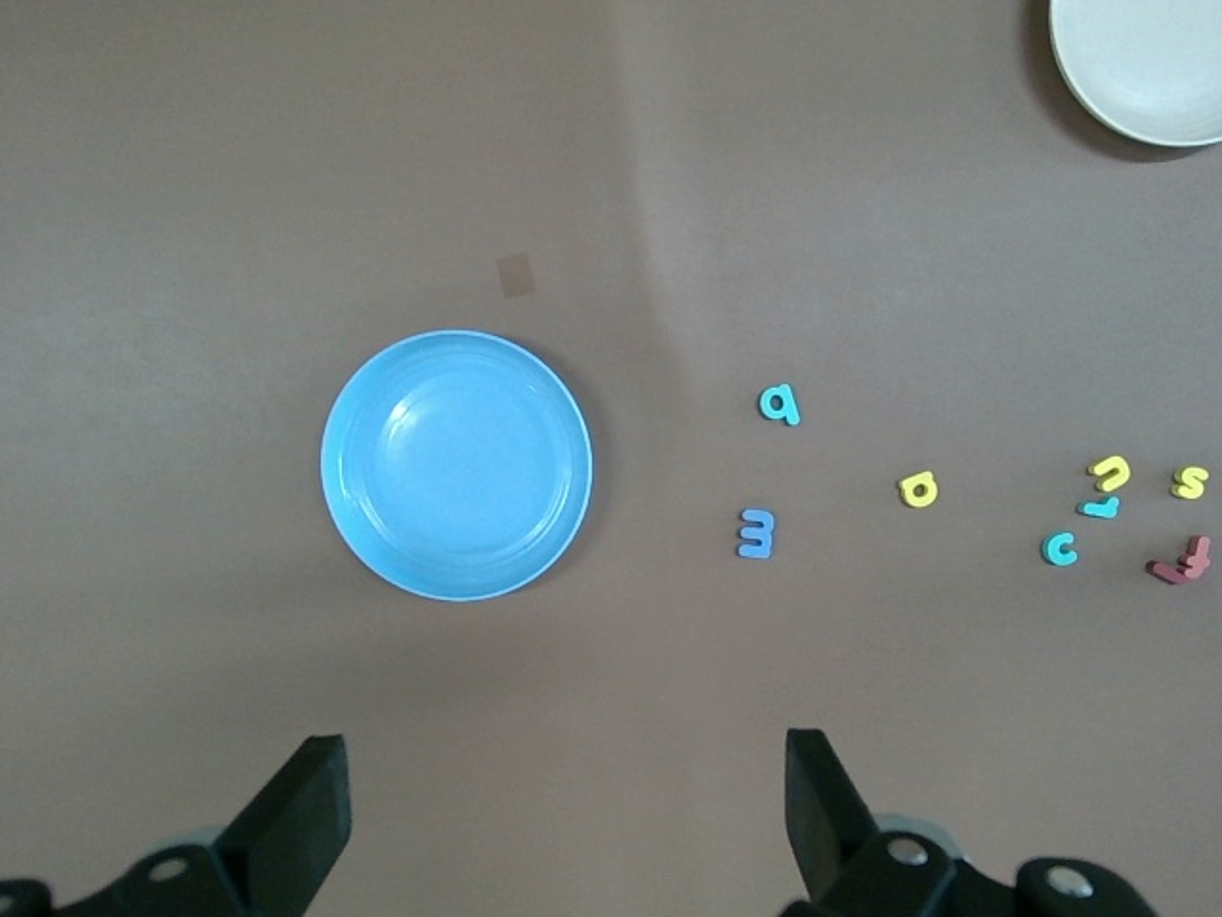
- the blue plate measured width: 197 millimetres
